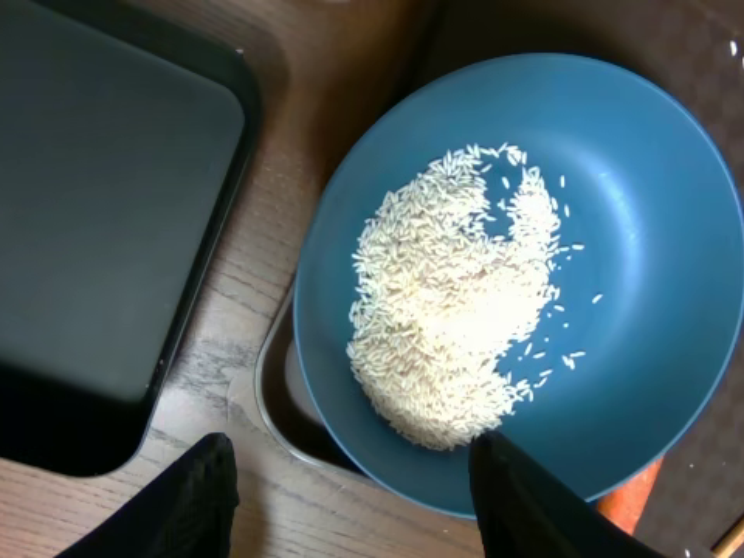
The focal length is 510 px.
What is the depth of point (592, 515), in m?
0.062
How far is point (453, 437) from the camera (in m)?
0.257
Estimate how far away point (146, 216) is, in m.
0.229
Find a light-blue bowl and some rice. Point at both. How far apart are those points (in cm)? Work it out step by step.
Light-blue bowl: pixel (600, 126), depth: about 22.3 cm
Rice: pixel (454, 292), depth: about 24.7 cm
Difference in the image plane: about 9.6 cm
Depth difference = 24.7 - 22.3 = 2.4 cm
Total distance = sqrt(difference in the image plane^2 + depth difference^2) = sqrt(9.6^2 + 2.4^2) = 9.9 cm
